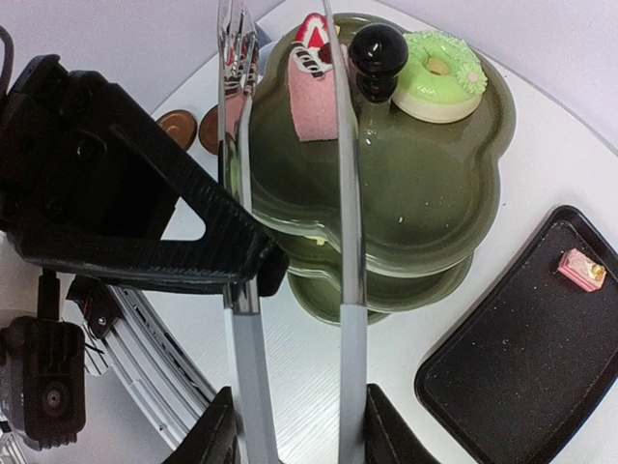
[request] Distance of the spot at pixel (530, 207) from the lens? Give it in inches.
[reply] The camera is 15.6 in from the spot at pixel (530, 207).
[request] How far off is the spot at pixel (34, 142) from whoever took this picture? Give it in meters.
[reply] Maybe 0.082 m.
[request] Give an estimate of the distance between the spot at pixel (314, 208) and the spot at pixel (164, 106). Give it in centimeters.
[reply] 54.2 cm
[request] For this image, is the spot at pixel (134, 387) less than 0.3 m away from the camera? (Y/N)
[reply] N
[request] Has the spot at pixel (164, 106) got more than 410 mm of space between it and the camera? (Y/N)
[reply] Y
